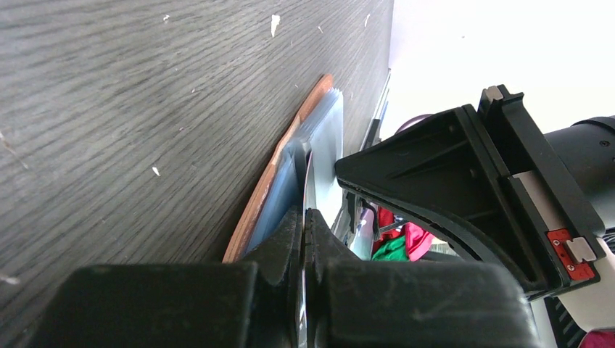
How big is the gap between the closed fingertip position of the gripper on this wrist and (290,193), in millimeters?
11

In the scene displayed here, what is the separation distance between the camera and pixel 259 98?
0.408 ft

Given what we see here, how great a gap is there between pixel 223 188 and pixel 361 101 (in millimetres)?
285

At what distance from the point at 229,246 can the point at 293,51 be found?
0.096m

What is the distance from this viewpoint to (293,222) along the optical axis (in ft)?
0.391

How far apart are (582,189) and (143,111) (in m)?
0.177

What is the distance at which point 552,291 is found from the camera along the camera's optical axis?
0.428 ft

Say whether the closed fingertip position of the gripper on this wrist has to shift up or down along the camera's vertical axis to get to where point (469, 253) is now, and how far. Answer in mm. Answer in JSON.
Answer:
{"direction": "down", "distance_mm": 22}

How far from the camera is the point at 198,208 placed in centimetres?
9.7

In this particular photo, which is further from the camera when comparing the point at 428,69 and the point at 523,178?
the point at 428,69

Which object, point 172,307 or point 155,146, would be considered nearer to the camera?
point 172,307

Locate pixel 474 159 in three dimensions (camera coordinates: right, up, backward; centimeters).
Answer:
(8.5, 0.9, -15.9)

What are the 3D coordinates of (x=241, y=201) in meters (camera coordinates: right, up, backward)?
(-0.026, -0.010, -0.123)

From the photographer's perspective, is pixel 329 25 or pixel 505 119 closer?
pixel 505 119

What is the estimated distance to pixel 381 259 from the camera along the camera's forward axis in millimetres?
838

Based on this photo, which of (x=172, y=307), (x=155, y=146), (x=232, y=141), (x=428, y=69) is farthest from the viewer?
(x=428, y=69)

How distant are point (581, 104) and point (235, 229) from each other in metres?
0.723

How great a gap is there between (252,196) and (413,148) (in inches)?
4.24

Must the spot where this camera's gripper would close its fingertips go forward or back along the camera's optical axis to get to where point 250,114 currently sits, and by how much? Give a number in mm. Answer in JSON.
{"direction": "back", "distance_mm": 30}

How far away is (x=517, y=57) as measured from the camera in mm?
567

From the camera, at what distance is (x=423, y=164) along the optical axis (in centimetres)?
17.5

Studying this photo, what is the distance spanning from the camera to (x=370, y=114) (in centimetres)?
45.4

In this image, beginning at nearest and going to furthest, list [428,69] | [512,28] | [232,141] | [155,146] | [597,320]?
[155,146] < [232,141] < [597,320] < [512,28] < [428,69]

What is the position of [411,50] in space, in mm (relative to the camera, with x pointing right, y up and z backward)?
(206, 249, -617)

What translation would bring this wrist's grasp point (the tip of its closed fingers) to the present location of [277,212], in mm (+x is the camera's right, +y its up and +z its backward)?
(-11, 2, 11)

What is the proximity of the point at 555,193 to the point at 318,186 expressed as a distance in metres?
0.110

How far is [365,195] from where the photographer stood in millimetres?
198
